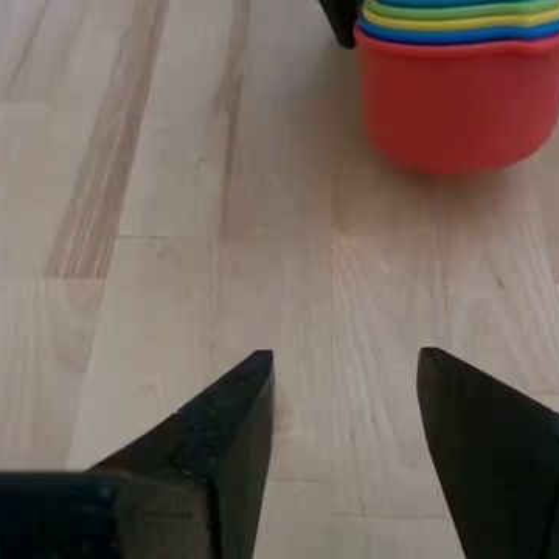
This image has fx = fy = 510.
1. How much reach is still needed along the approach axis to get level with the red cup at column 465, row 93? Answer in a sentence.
That'd be 9.9 centimetres.
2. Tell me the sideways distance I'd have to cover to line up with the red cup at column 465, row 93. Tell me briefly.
5.0 centimetres right.
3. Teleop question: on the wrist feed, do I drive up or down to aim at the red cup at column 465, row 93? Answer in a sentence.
It's up.
